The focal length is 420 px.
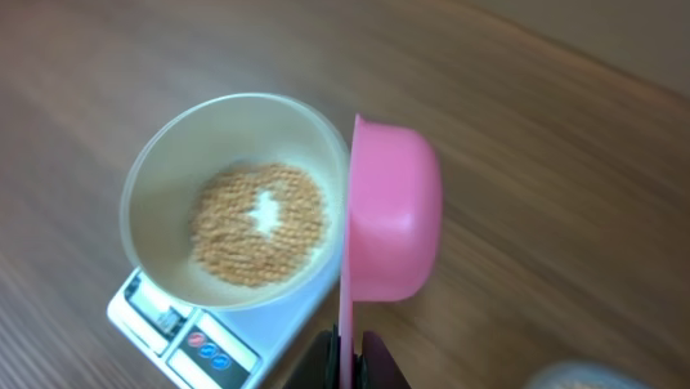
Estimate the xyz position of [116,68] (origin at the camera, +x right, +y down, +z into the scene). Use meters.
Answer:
(-0.273, -0.150, 0.500)

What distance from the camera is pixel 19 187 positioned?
1.481 ft

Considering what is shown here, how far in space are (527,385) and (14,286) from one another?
18.79 inches

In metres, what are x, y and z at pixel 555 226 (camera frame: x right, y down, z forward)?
(0.187, 0.028, 0.366)

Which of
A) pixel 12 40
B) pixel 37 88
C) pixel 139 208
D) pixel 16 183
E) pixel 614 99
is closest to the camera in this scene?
pixel 139 208

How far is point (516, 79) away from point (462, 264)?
20.6cm

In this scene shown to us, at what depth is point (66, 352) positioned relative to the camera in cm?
37.6

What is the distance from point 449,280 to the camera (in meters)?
0.360

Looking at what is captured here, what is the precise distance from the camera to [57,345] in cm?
37.9

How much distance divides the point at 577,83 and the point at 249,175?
0.338 metres

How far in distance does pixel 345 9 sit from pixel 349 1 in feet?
0.041

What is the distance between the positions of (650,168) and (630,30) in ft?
0.490

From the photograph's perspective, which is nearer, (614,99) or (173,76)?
(614,99)

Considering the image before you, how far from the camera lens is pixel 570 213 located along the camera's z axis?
1.211 ft

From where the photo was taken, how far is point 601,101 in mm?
408

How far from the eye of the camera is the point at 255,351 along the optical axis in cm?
33.6

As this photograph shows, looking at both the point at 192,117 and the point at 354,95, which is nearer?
the point at 192,117

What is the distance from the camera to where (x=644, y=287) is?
1.111 ft

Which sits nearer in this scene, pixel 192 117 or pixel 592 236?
pixel 192 117

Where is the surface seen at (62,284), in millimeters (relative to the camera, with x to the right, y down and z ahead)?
(-273, 87, 402)

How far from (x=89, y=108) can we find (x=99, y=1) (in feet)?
0.563

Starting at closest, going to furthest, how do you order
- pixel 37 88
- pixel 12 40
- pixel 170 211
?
pixel 170 211
pixel 37 88
pixel 12 40

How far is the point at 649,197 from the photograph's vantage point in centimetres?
36.6
